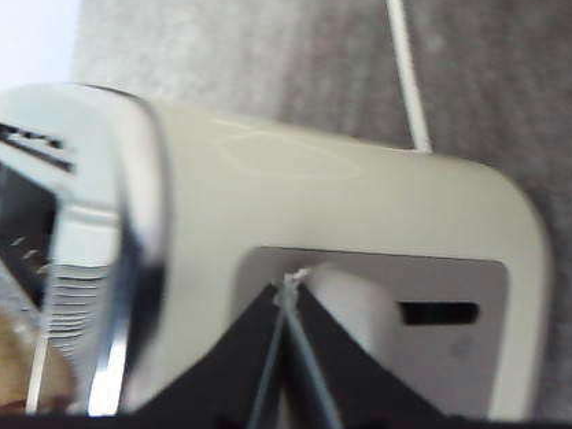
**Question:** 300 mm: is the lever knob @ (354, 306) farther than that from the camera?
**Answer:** no

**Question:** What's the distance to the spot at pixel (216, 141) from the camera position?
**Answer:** 172 mm

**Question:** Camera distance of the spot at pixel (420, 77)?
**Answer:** 320 mm

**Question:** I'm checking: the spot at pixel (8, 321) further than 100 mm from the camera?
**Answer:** yes

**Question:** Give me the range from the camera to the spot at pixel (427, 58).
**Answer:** 317 mm

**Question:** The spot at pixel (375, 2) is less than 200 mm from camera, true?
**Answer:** no

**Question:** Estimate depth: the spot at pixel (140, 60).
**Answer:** 663 mm

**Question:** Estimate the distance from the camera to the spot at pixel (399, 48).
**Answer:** 334 mm

